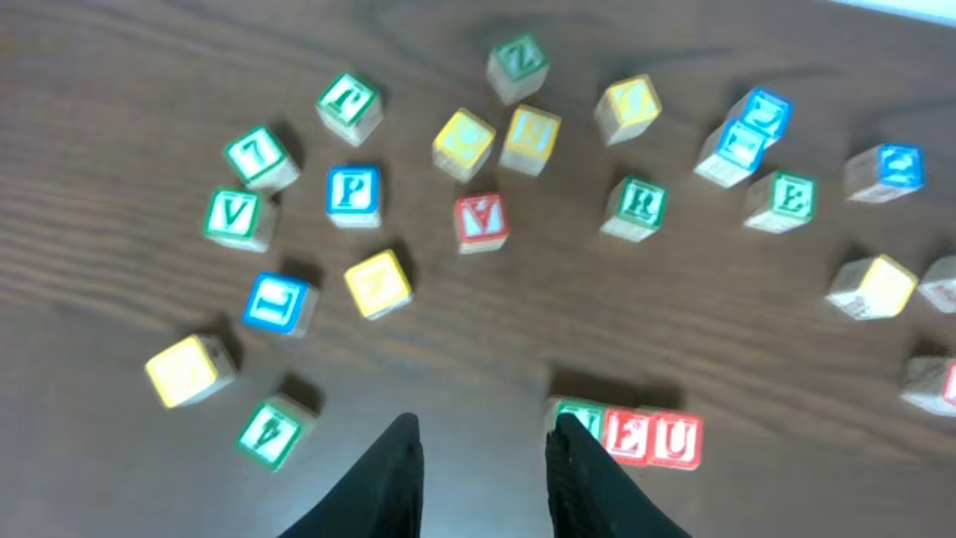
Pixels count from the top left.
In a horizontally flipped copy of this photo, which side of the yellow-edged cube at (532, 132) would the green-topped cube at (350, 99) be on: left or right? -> Right.
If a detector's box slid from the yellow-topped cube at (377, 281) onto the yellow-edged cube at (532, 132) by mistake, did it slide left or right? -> Right.
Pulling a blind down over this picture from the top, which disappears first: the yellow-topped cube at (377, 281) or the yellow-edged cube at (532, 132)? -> The yellow-edged cube.
